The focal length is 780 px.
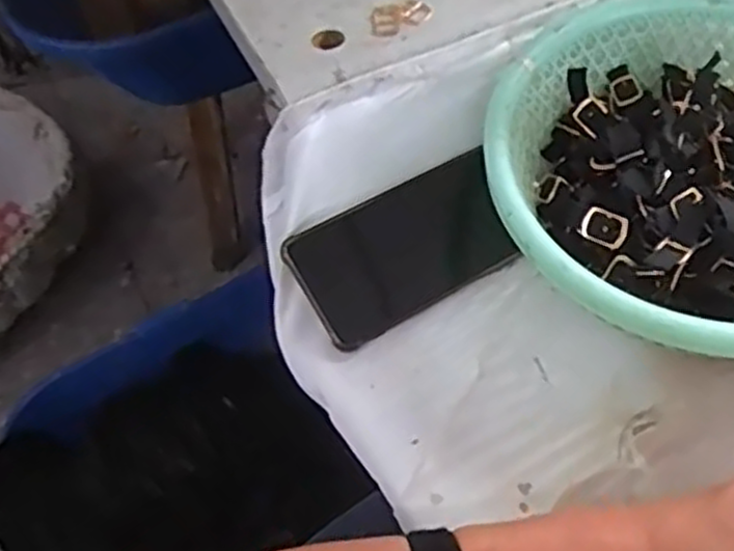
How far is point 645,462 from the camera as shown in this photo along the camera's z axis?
0.411 meters

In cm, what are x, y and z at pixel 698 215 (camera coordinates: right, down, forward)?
(18.6, -3.4, 41.1)

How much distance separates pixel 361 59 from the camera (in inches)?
20.02

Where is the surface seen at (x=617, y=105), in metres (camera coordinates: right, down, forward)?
(0.170, -0.115, 0.507)

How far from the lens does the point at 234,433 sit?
1142mm

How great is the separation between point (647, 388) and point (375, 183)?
0.713 ft

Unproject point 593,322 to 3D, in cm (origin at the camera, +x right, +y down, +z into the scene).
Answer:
(14.2, 2.9, 47.0)

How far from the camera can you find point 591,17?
50.2cm

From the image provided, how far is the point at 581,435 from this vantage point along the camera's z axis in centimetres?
42.9

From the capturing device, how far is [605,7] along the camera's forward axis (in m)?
0.504

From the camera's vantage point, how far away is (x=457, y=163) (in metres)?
0.529

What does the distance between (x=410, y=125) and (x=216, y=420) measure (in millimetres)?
736

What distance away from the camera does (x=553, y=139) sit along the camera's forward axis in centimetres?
50.7

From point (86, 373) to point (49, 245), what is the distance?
10.12 inches

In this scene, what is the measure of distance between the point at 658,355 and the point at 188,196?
1.641m

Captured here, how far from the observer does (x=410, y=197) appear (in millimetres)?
527
